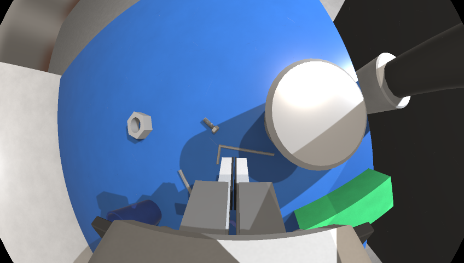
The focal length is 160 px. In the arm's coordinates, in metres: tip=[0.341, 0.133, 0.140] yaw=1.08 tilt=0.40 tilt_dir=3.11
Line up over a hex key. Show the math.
Hex key: pixel (240, 149)
Where the gripper would land: (248, 149)
Gap right in the image: about -0.010 m
Gap up in the image: about -0.001 m
Image right, in the arm's axes = (cos(yaw), sin(yaw)) = (cos(1.08), sin(1.08)) = (0.471, 0.882)
Image up, in the arm's axes = (-sin(yaw), cos(yaw)) = (-0.882, 0.471)
Move = gap right * image right + gap up * image up = -0.010 * (0.471, 0.882) + (-0.001) * (-0.882, 0.471) = (-0.004, -0.009) m
Target = tip + move = (0.341, 0.133) + (-0.004, -0.009) = (0.337, 0.124) m
Distance to move = sqrt((-0.004)^2 + (-0.009)^2) = 0.010 m
Lined up to begin with (within 0.02 m)? 0.010 < 0.02, so yes
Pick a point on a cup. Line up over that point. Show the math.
Cup: pixel (137, 213)
Where the gripper would land: (248, 149)
Gap right in the image: about -0.152 m
Gap up in the image: about -0.100 m
Image right, in the arm's axes = (cos(yaw), sin(yaw)) = (cos(1.08), sin(1.08)) = (0.471, 0.882)
Image up, in the arm's axes = (-sin(yaw), cos(yaw)) = (-0.882, 0.471)
Move = gap right * image right + gap up * image up = -0.152 * (0.471, 0.882) + (-0.100) * (-0.882, 0.471) = (0.017, -0.181) m
Target = tip + move = (0.341, 0.133) + (0.017, -0.181) = (0.358, -0.048) m
Distance to move = sqrt(0.017^2 + (-0.181)^2) = 0.182 m
Lined up to begin with (within 0.02 m)? 0.182 >= 0.02, so no
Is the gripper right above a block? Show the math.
Block: pixel (350, 203)
Where the gripper would land: (248, 149)
Gap right in the image: about 0.127 m
Gap up in the image: about -0.056 m
Image right, in the arm's axes = (cos(yaw), sin(yaw)) = (cos(1.08), sin(1.08)) = (0.471, 0.882)
Image up, in the arm's axes = (-sin(yaw), cos(yaw)) = (-0.882, 0.471)
Move = gap right * image right + gap up * image up = 0.127 * (0.471, 0.882) + (-0.056) * (-0.882, 0.471) = (0.109, 0.086) m
Target = tip + move = (0.341, 0.133) + (0.109, 0.086) = (0.450, 0.219) m
Distance to move = sqrt(0.109^2 + 0.086^2) = 0.139 m
Lined up (within 0.02 m)? 0.139 >= 0.02, so no
